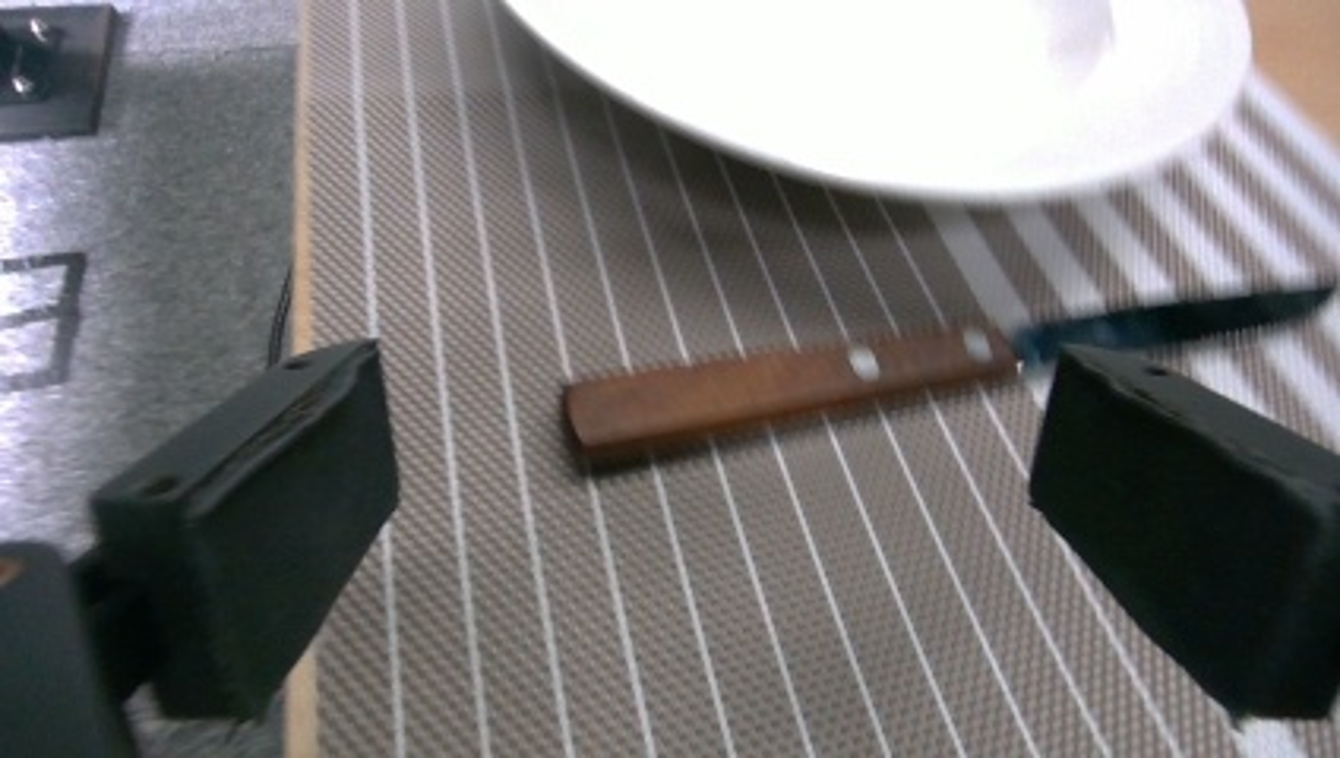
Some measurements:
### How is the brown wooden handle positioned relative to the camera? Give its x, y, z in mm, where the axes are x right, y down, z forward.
(-3, 6, 134)

